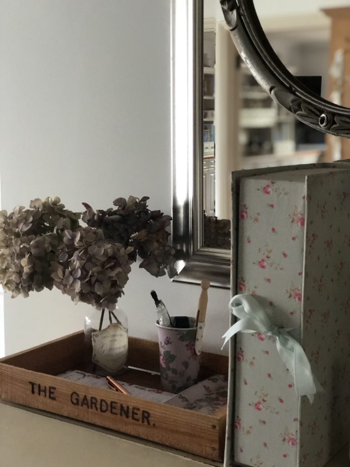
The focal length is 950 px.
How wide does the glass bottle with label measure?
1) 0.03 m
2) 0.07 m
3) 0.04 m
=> 2
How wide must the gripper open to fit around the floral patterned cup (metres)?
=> 0.06 m.
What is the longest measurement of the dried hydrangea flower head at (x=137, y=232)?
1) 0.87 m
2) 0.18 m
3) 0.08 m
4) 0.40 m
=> 2
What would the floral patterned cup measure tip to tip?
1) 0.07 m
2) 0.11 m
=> 2
